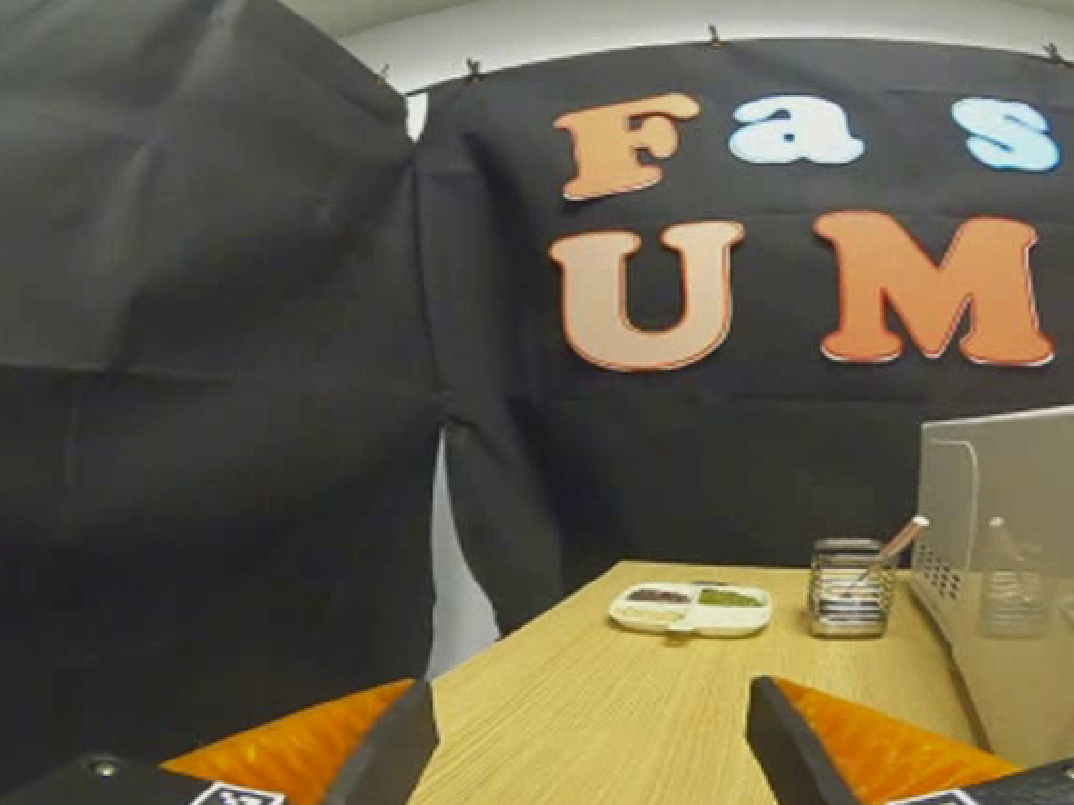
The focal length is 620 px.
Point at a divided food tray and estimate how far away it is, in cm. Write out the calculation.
Location: (691, 608)
Endpoints: (610, 604), (771, 612)
Apparent span = √((771 - 610)² + (612 - 604)²) = 161 px
Actual span ≈ 16.7 cm
Depth = focal length × actual span / apparent span = 620 × 16.7 / 161 = 64.3 cm
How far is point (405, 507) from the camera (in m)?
1.06
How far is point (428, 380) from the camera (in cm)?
114.9
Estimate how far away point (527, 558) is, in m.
1.14
